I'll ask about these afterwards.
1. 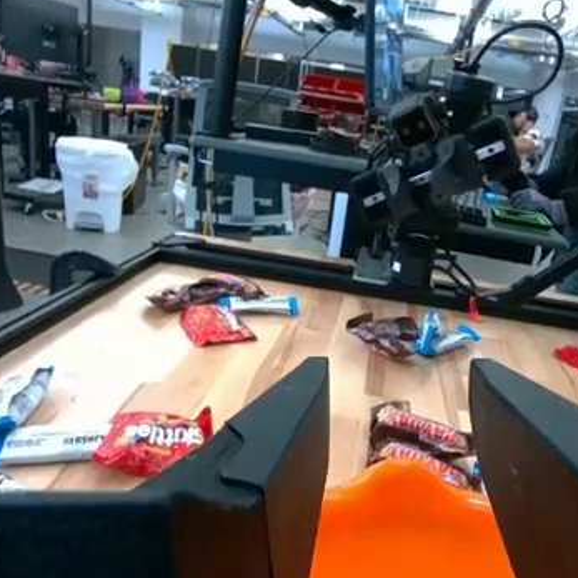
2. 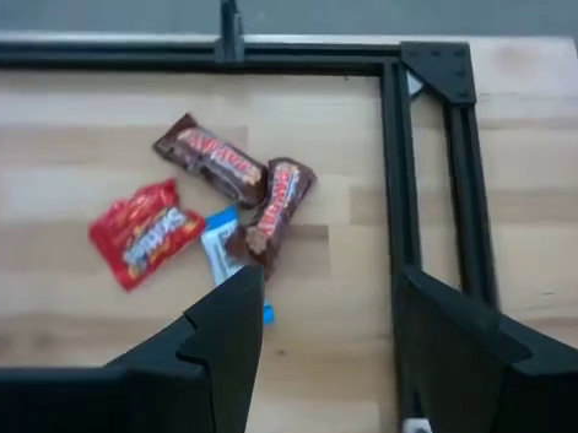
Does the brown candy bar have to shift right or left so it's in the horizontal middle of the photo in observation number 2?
Right

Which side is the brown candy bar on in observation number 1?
Right

